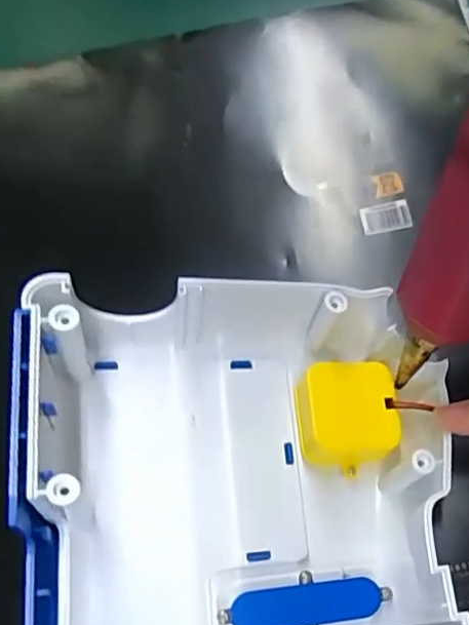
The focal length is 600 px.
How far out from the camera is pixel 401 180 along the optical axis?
300 millimetres

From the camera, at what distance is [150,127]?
1.152 ft

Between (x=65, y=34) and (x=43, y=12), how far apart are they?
24 millimetres

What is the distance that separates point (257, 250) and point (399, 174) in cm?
8.0

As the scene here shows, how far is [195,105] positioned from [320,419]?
0.655 ft

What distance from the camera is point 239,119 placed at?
337 mm

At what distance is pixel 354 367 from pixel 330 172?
0.122 m

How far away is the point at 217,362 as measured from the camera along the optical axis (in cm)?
24.4

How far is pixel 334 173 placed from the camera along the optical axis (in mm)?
311

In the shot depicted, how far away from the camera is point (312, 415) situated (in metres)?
0.219

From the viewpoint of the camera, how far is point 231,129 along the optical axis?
33.5cm

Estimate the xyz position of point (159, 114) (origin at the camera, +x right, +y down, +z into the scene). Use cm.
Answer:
(-3.4, -9.9, 35.2)

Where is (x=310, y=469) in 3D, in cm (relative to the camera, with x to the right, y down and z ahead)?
(3.0, 6.2, 22.5)

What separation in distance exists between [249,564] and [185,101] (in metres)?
0.246

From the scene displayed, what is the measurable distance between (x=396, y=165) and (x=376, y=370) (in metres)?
0.125

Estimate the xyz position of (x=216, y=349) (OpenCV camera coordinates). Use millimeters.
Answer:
(-5, 17, 246)

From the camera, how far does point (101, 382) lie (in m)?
0.247

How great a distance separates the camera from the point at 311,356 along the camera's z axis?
248 mm
